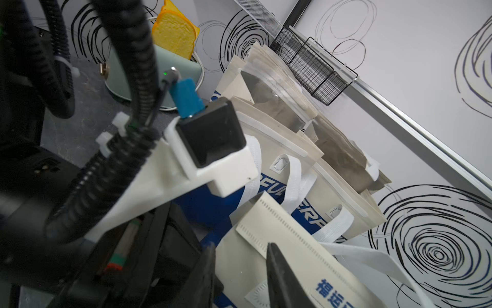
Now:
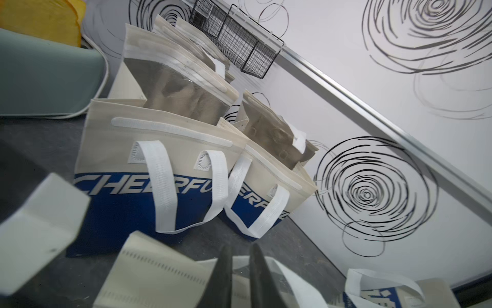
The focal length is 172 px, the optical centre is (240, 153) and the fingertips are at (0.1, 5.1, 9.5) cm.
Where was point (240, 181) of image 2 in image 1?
[304, 192]
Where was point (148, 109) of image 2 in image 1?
[257, 110]
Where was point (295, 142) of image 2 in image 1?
[368, 168]
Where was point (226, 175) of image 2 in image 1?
[299, 180]
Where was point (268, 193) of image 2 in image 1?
[328, 213]
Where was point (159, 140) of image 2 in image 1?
[254, 136]
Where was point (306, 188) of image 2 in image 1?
[373, 217]
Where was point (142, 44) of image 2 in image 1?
[254, 62]
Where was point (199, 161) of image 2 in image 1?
[276, 163]
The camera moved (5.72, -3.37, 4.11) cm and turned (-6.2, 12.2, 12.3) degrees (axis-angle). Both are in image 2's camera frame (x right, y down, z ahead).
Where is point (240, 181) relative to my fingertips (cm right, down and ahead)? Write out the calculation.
Same point in image 1: (304, 192)
Lens distortion: small
Without the rotation = (304, 192) rotated by (6.2, -12.2, -12.3) degrees = (269, 162)
Disparity in x = 269 - 240 = 29 px
Pixels from centre = 269 - 240 = 29 px
Depth = (focal length * move right - pixels from centre * move ahead) / disparity = (172 * 5.72 - 29 * 4.11) / 29 = (983.84 - 119.19) / 29 = 864.65 / 29 = 29.8 cm
Right of the camera ~ -0.1 cm
Down from the camera ~ 4.5 cm
Offset = (right, down, depth) - fingertips = (-0.1, 4.5, 29.8) - (0.1, 5.1, 9.5) = (-0.2, -0.6, 20.3) cm
Is that point where the fingertips would close? no
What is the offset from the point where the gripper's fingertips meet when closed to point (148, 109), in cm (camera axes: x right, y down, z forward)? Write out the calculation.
Same point in image 1: (257, 110)
Lens distortion: small
Without the rotation = (257, 110) rotated by (6.2, -12.2, -12.3) degrees = (208, 90)
Disparity in x = 208 - 148 = 60 px
Pixels from centre = 208 - 240 = -32 px
Depth = (focal length * move right - pixels from centre * move ahead) / disparity = (172 * 5.72 - (-32) * 4.11) / 60 = (983.84 - (-131.52)) / 60 = 1115.36 / 60 = 18.6 cm
Right of the camera ~ -9.9 cm
Down from the camera ~ -4.4 cm
Offset = (right, down, depth) - fingertips = (-9.9, -4.4, 18.6) - (0.1, 5.1, 9.5) = (-10.0, -9.5, 9.1) cm
Is that point where the fingertips would close? no
